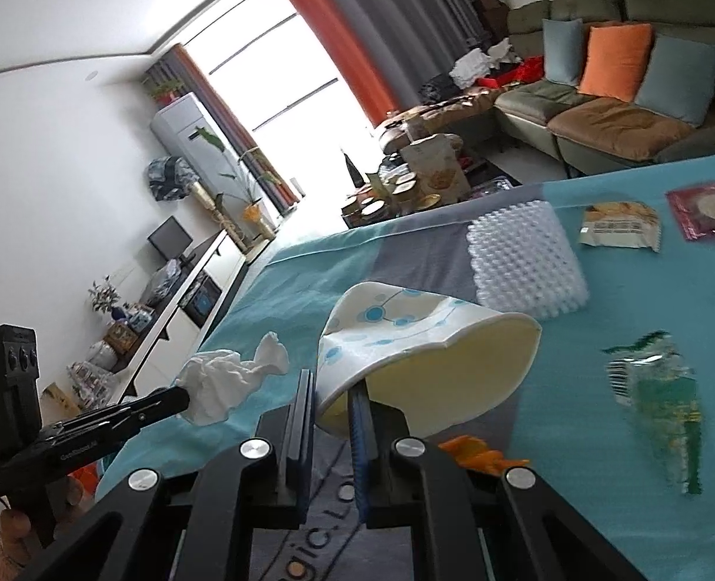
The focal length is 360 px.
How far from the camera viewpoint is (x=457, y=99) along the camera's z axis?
85.34 inches

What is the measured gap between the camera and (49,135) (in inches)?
67.94

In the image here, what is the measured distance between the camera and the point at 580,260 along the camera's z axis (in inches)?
8.39

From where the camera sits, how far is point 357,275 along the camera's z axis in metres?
0.353

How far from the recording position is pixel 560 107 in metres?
1.281

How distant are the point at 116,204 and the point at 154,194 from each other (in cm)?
47.8

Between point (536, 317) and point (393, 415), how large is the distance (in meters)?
0.139

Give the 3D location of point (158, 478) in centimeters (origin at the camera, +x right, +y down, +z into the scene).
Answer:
(-4.4, 4.2, 6.4)

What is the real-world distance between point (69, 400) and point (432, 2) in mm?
4108

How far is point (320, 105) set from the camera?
336.8 centimetres

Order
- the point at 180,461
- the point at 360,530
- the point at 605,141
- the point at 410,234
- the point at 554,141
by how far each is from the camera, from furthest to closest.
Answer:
1. the point at 554,141
2. the point at 605,141
3. the point at 410,234
4. the point at 180,461
5. the point at 360,530

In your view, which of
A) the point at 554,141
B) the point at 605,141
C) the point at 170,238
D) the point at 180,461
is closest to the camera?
the point at 180,461

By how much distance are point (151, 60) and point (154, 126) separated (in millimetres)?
766

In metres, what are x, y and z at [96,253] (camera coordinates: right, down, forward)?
(-1.737, -0.251, 1.947)

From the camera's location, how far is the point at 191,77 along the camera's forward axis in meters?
2.879

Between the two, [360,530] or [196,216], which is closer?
[360,530]

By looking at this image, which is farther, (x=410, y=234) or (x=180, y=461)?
(x=410, y=234)

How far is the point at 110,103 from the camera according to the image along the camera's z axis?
2.424m

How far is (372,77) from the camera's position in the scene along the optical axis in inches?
118.51

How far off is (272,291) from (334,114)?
350.7cm

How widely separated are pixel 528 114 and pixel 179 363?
2319 millimetres

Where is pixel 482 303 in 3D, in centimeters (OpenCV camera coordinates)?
(7.9, 0.8, 22.0)

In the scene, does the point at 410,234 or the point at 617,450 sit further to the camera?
the point at 410,234
